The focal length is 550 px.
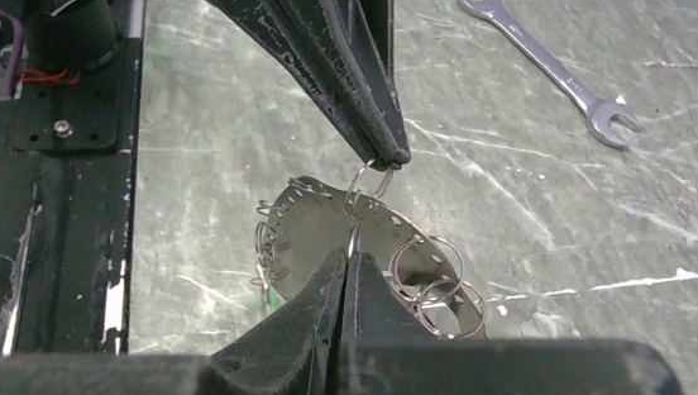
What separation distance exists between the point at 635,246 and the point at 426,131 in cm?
19.5

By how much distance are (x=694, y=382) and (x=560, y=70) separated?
0.292 meters

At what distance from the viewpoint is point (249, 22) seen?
0.145 m

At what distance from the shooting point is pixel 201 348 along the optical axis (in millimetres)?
355

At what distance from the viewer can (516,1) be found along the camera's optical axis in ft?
1.850

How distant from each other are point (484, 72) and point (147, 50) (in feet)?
0.984

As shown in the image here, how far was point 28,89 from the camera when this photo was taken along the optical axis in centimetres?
42.2

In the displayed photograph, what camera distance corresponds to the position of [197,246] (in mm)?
390

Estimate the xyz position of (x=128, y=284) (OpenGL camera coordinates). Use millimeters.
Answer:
(-147, -58, -372)

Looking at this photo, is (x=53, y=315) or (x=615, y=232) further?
(x=615, y=232)

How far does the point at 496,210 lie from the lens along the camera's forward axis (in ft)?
1.427

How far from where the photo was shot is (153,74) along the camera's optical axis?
458mm

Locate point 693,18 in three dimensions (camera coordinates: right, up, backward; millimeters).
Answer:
(385, 200, -592)

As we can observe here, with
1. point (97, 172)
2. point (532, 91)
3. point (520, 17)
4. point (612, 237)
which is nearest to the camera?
point (97, 172)

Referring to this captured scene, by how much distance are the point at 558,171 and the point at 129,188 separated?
0.344 metres

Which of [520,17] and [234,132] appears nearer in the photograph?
[234,132]

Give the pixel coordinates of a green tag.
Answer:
(276,299)

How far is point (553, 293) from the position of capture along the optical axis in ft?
1.330
